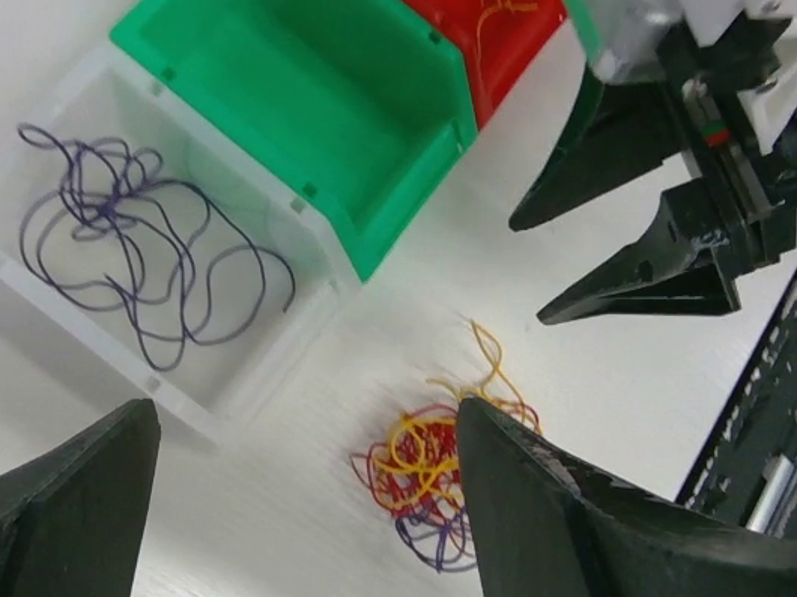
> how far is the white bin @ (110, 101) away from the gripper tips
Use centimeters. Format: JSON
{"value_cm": 24.4}
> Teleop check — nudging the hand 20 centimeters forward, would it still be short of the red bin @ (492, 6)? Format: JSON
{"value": true}
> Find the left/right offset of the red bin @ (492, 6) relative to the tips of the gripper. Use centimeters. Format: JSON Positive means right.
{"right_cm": 12.2}
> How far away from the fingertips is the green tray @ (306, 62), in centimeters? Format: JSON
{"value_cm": 32.2}
